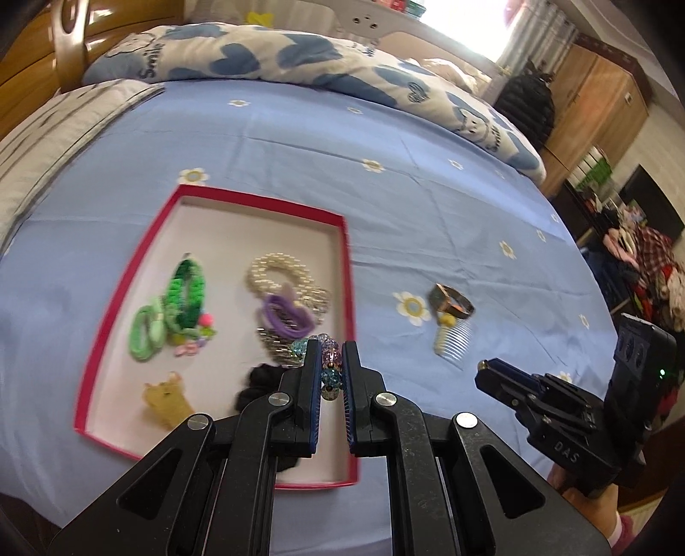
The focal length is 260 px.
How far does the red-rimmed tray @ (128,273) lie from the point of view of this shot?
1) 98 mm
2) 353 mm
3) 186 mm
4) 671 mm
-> 3)
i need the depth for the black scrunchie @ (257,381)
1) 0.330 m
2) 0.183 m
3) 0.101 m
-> 2)
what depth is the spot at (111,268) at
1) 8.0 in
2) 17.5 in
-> 1)
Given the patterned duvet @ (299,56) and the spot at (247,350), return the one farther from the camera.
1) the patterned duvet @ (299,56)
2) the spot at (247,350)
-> 1)
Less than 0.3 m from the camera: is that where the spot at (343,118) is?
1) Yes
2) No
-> 2)
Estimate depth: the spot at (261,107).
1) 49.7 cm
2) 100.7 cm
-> 1)
